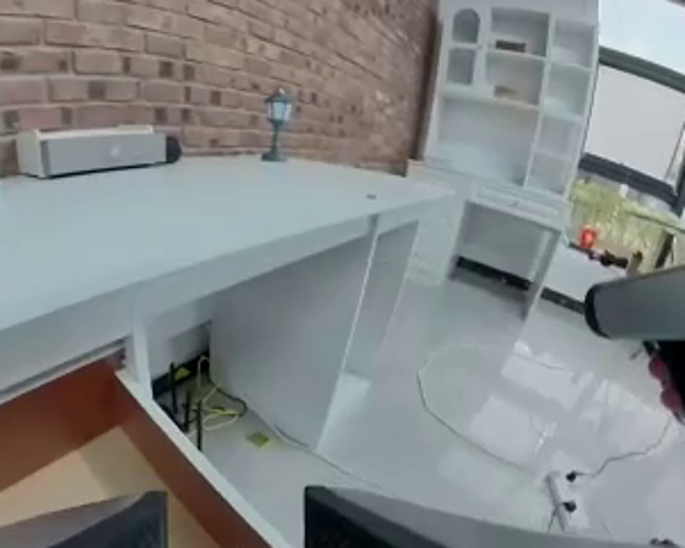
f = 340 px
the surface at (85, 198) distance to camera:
31.1 cm.
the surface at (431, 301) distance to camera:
224.5 cm.
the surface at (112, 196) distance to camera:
32.9 cm.
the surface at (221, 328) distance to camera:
97.7 cm.
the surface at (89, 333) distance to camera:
20.5 cm.
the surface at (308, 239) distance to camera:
46.5 cm.
